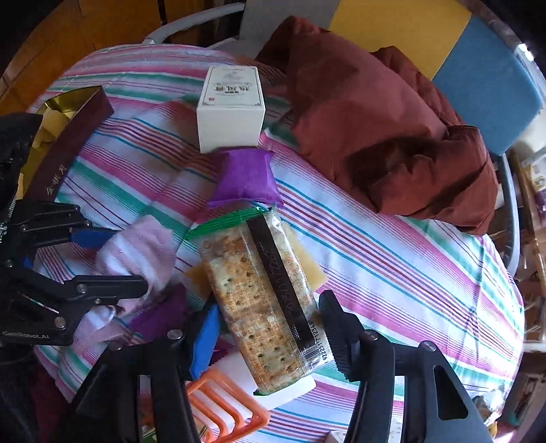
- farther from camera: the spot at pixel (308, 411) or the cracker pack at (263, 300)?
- the spot at pixel (308, 411)
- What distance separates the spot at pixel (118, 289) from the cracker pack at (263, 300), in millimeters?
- 92 millimeters
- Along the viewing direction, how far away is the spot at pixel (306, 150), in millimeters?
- 176 millimeters
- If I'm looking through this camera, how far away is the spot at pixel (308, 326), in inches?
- 4.0 inches
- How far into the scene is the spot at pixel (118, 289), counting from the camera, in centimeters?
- 10.3 centimeters
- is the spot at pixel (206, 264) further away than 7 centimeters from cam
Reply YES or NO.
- YES
